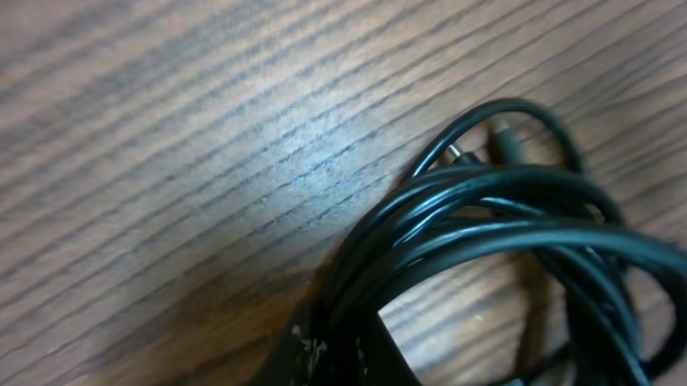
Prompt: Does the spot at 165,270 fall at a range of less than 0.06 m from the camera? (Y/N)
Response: N

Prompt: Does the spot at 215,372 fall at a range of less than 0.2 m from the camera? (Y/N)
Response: Y

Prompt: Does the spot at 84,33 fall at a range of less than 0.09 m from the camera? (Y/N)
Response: N

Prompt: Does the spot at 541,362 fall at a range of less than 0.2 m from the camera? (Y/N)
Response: Y

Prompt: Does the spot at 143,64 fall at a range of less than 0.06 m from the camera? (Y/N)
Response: N

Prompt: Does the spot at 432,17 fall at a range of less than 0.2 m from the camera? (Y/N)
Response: Y

